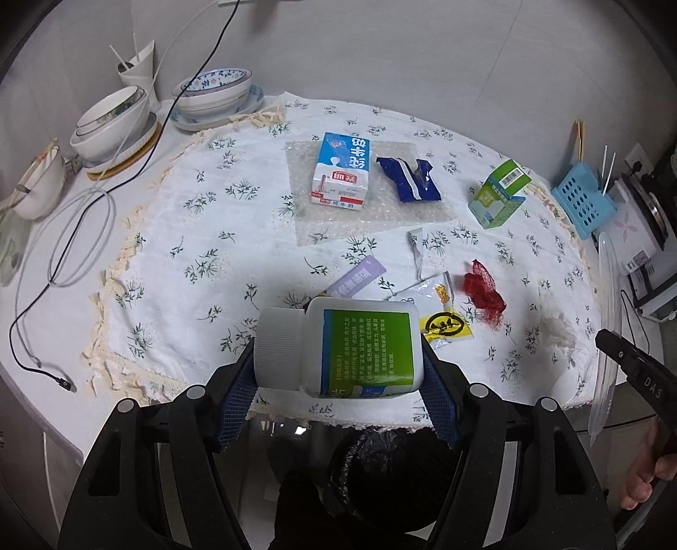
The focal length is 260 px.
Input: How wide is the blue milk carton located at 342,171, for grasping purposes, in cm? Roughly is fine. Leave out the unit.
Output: 6
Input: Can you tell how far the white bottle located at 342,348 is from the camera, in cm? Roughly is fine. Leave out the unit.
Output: 9
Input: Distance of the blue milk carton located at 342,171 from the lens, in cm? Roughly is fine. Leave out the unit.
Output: 29
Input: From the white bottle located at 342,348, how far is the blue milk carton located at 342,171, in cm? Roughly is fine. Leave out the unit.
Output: 25
